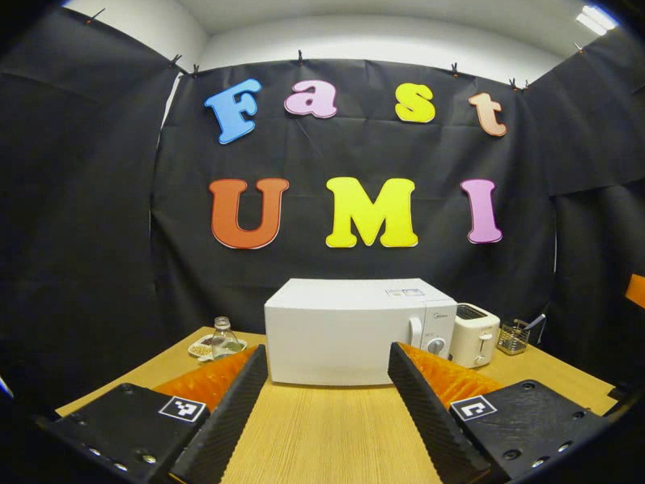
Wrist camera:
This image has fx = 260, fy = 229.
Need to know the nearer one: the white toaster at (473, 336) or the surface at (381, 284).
the white toaster at (473, 336)

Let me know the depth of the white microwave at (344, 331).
about 48.3 centimeters

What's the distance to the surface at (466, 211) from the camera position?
about 88.6 centimeters

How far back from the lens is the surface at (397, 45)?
about 96.6 centimeters

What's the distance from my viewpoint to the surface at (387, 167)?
about 94.7 centimeters

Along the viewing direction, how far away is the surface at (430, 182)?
about 93.6 centimeters

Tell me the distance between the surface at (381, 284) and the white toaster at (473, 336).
about 29.8 centimeters

